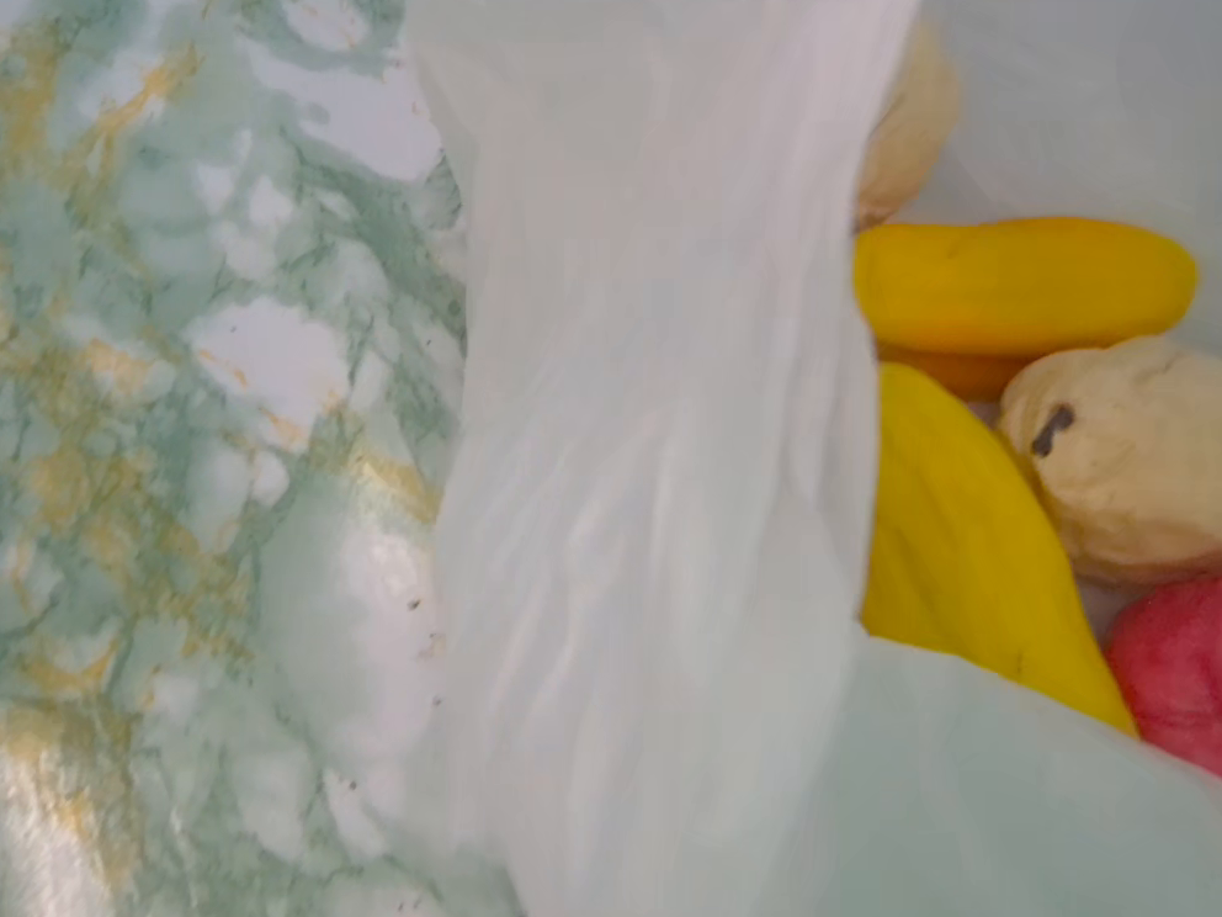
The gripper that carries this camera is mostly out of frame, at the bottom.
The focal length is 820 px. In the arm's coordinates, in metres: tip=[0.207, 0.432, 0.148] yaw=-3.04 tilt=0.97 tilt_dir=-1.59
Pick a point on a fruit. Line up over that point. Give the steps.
Fruit: at (1133, 467)
Going straight down, the gripper lands at: (477, 887)
Offset right in the image ≈ 0.160 m
Offset up in the image ≈ 0.092 m
Image right, in the arm's axes = (cos(yaw), sin(yaw)) = (cos(-3.04), sin(-3.04)) = (-0.995, -0.101)
Image up, in the arm's axes = (-sin(yaw), cos(yaw)) = (0.101, -0.995)
Move = offset right × image right + offset up × image up = 0.160 × (-0.995, -0.101) + 0.092 × (0.101, -0.995) = (-0.150, -0.108) m
Target = tip + move = (0.207, 0.432) + (-0.150, -0.108) = (0.057, 0.324) m
Distance to move = √((-0.150)² + (-0.108)²) = 0.185 m
Lined up to begin with (within 0.02 m)? 0.185 ≥ 0.02, so no
